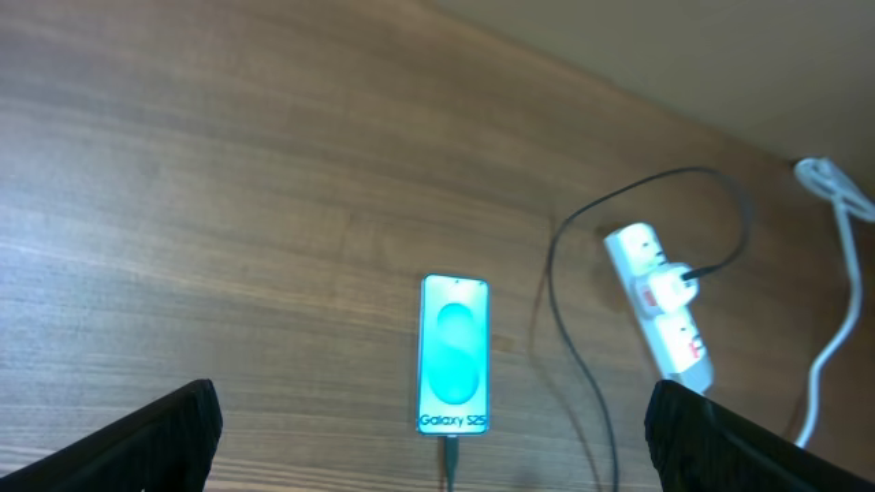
the phone at 454,309 depth estimate (millimeters): 434
the phone at 454,309 end-to-end length (millimeters): 146
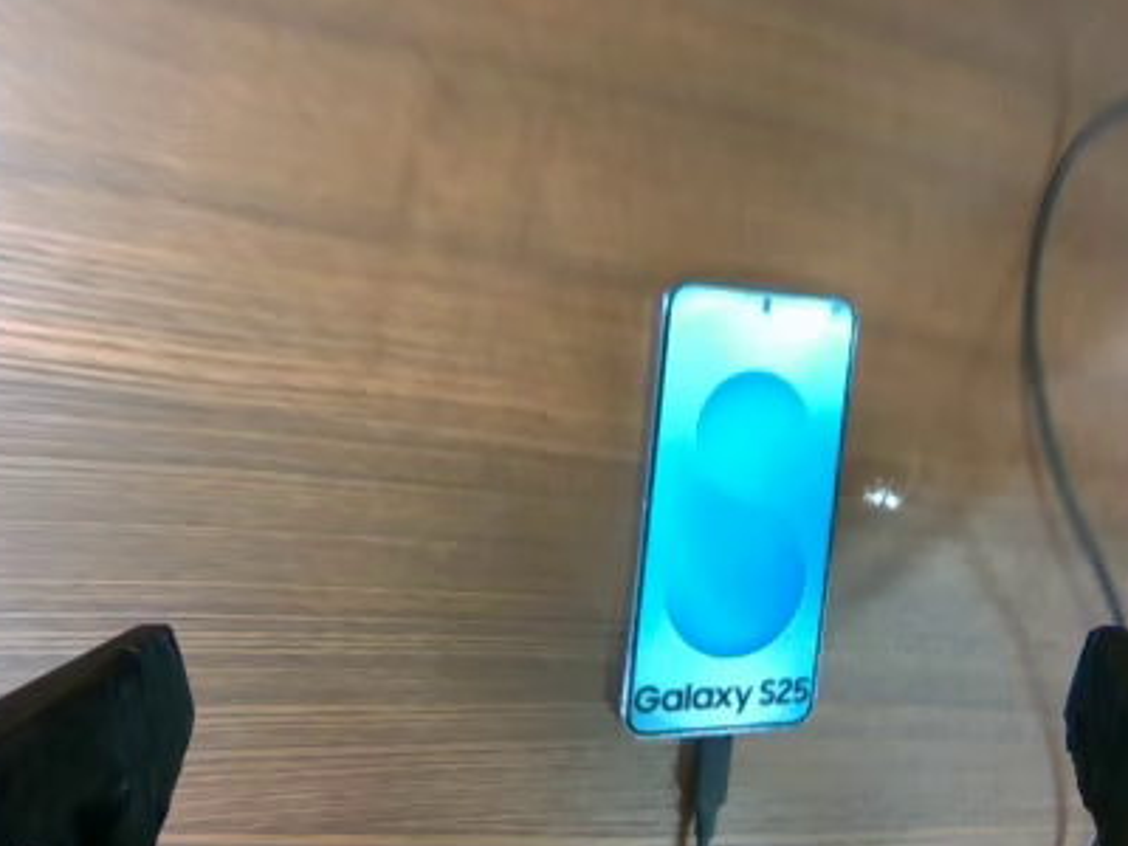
the phone at 759,345 depth estimate (millimeters): 298
